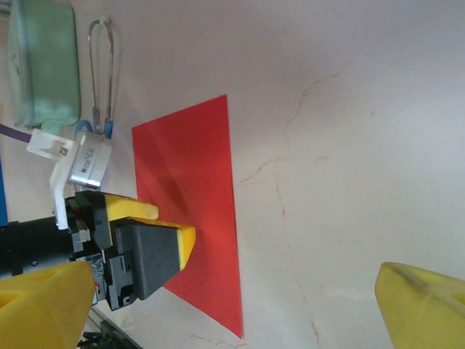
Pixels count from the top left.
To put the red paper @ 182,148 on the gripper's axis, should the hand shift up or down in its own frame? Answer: Down.
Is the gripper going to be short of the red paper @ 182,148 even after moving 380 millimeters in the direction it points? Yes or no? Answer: No.
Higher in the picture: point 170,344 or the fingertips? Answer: The fingertips.
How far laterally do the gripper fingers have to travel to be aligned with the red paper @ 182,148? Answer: 51 millimeters left.
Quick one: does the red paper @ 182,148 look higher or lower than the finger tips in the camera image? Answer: Higher.
